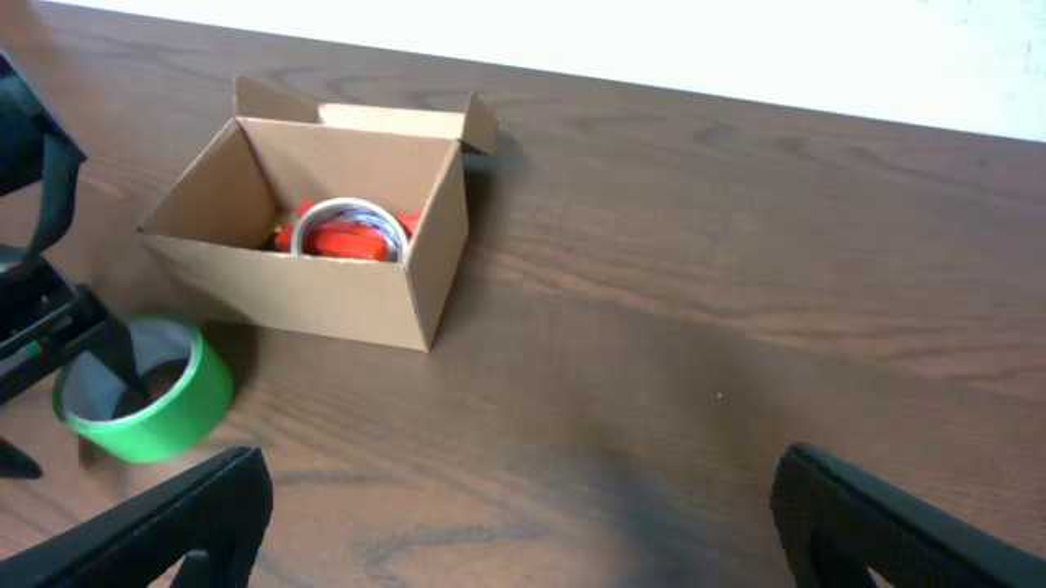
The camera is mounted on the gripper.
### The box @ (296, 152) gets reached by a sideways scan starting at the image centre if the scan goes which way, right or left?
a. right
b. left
b

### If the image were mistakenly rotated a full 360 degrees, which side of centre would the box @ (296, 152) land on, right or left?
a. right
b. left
b

